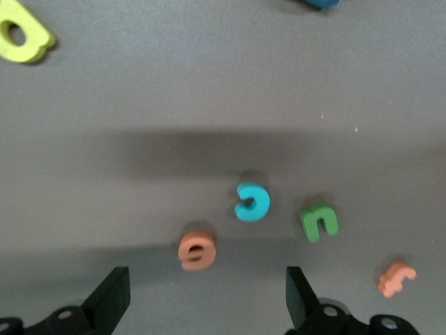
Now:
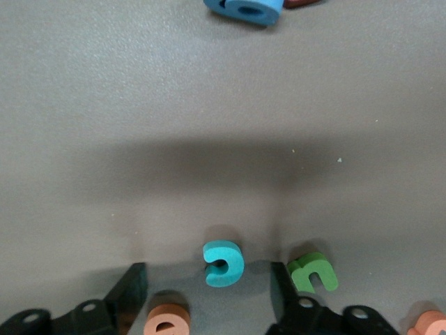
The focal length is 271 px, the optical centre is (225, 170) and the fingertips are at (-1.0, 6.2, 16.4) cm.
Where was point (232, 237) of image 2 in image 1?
[262, 180]
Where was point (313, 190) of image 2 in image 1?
[331, 152]
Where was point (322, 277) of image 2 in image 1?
[327, 223]
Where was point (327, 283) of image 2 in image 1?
[330, 228]
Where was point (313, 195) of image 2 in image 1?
[330, 155]
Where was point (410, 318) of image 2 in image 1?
[384, 266]
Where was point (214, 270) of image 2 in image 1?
[244, 206]
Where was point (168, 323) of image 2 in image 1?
[199, 246]
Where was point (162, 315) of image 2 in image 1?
[194, 238]
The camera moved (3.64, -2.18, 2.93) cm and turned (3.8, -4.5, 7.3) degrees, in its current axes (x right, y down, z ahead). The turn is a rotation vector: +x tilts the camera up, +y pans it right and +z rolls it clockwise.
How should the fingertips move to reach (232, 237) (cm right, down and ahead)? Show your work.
Match in image 1: (262, 180)
Lens distortion: small
Corrected for the turn = (262, 180) rotated by (-3.8, 4.5, -7.3) degrees = (286, 192)
Shift in x = 286 − 232 = 54 px
Pixels from centre = 286 − 225 = 61 px
Depth = (focal length × move right − pixels from centre × move ahead) / shift = (271 × 3.64 − 61 × 2.93) / 54 = (986.44 − 178.73) / 54 = 807.71 / 54 = 15.0 cm
Right of the camera = (x − centre x) × depth / focal length = (232 − 225) × 15.0 / 271 = 0.4 cm
Down from the camera = (y − centre y) × depth / focal length = (237 − 170) × 15.0 / 271 = 3.7 cm
Offset = (right, down, depth) − fingertips = (0.4, 3.7, 15.0) − (-1.0, 6.2, 16.4) = (1.4, -2.5, -1.4) cm
Is that point where the fingertips would close? no
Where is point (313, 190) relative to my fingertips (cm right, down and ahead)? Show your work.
Match in image 1: (331, 152)
Lens distortion: small
Corrected for the turn = (331, 152) rotated by (-3.8, 4.5, -7.3) degrees = (354, 155)
Shift in x = 354 − 313 = 41 px
Pixels from centre = 354 − 225 = 129 px
Depth = (focal length × move right − pixels from centre × move ahead) / shift = (271 × 3.64 − 129 × 2.93) / 41 = (986.44 − 377.97) / 41 = 608.47 / 41 = 14.8 cm
Right of the camera = (x − centre x) × depth / focal length = (313 − 225) × 14.8 / 271 = 4.8 cm
Down from the camera = (y − centre y) × depth / focal length = (190 − 170) × 14.8 / 271 = 1.1 cm
Offset = (right, down, depth) − fingertips = (4.8, 1.1, 14.8) − (-1.0, 6.2, 16.4) = (5.8, -5.1, -1.6) cm
Is that point where the fingertips would close? no
